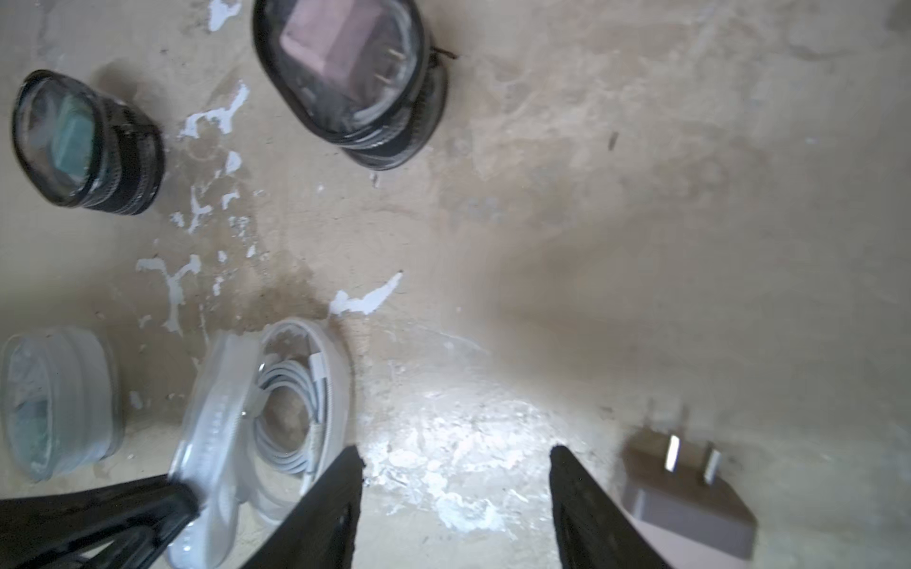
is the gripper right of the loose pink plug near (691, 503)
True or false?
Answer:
false
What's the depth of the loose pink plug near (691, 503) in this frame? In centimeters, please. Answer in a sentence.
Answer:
The distance from the camera to the loose pink plug near (691, 503) comes out to 11.4 centimeters.
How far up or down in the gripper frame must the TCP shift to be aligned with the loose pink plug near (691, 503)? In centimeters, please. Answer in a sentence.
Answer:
In the tool frame, the up-or-down offset from the tool line to the loose pink plug near (691, 503) is 2.9 centimeters down.
